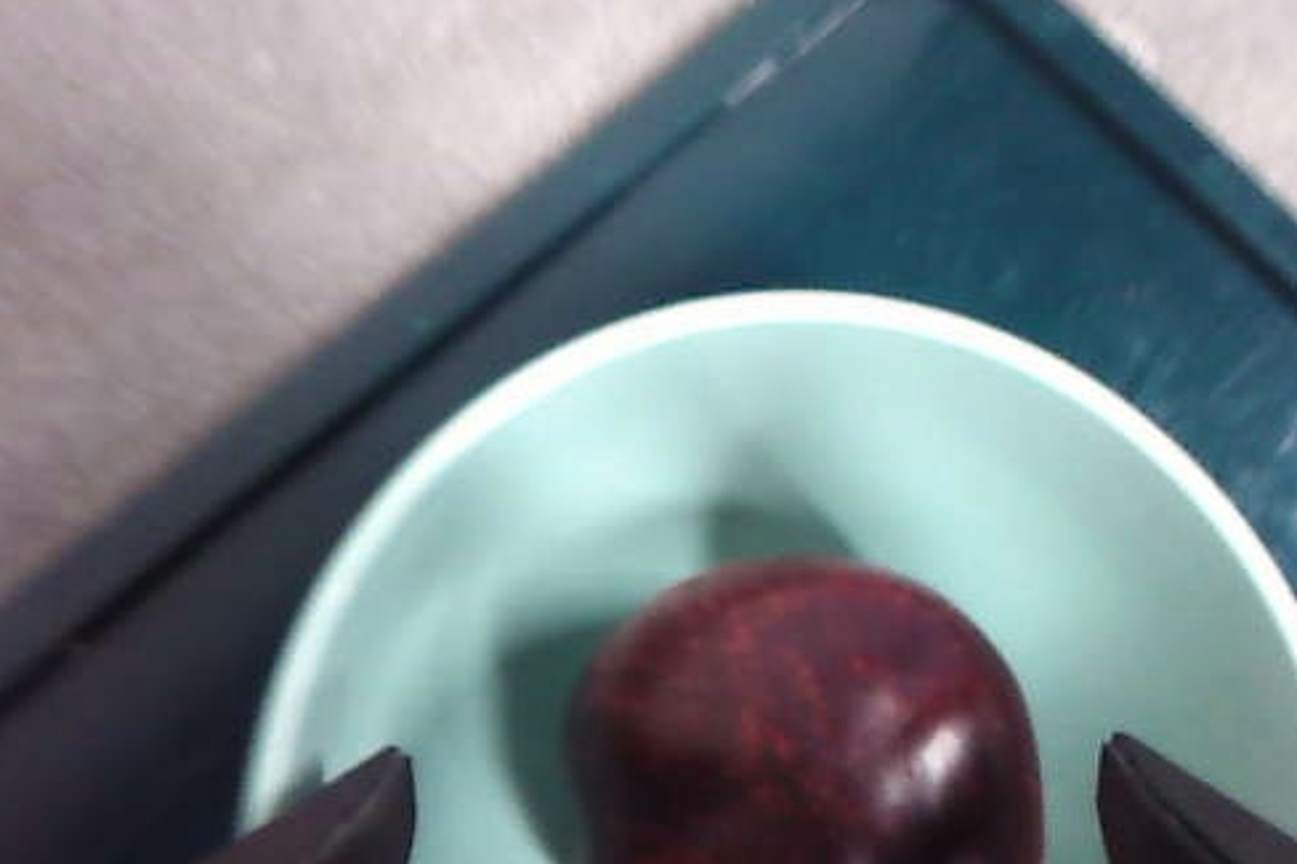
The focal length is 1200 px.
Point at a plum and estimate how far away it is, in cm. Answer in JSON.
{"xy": [811, 812], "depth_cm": 12.0}
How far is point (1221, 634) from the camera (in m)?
0.150
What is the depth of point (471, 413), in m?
0.137
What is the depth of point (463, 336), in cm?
19.6
